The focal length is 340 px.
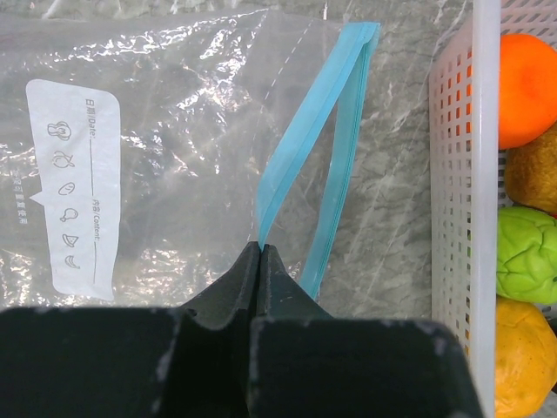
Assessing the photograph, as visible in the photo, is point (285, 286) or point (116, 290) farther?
point (116, 290)

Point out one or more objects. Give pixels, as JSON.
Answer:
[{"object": "white mesh basket", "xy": [452, 174]}, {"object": "clear zip-top bag", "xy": [175, 131]}]

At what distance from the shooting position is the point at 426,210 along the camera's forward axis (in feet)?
0.913

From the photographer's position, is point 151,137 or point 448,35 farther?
point 448,35

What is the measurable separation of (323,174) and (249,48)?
107 millimetres

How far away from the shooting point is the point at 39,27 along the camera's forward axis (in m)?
0.223

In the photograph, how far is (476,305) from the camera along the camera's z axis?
0.182 m

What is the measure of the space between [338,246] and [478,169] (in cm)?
12.3

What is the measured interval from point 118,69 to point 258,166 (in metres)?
0.118

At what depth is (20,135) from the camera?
0.747 feet

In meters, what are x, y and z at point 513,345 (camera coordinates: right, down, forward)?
(0.166, 0.094, 0.237)

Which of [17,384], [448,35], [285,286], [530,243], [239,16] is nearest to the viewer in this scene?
[17,384]

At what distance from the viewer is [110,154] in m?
0.238

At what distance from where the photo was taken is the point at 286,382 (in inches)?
1.17

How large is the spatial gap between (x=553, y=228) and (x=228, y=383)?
252mm

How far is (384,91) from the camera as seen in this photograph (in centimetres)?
26.3

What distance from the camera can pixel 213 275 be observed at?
25.7 centimetres

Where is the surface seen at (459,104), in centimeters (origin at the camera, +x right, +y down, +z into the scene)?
(11.4, -6.7, 21.2)
